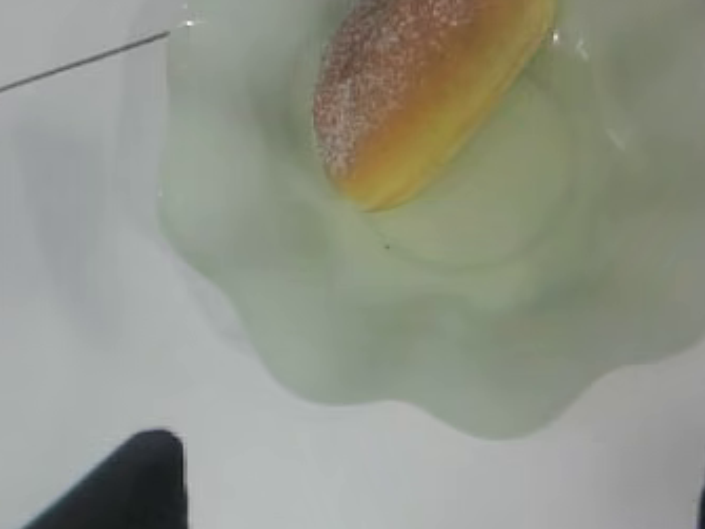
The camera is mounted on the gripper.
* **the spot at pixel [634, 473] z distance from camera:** 38.8 cm.
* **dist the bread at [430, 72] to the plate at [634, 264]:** 10.6 cm.
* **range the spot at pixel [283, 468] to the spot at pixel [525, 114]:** 16.9 cm.
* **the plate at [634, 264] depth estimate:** 38.1 cm.
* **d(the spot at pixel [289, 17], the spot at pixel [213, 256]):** 10.2 cm.
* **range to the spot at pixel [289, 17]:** 40.4 cm.
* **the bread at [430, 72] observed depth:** 35.7 cm.
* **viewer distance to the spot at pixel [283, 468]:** 40.6 cm.
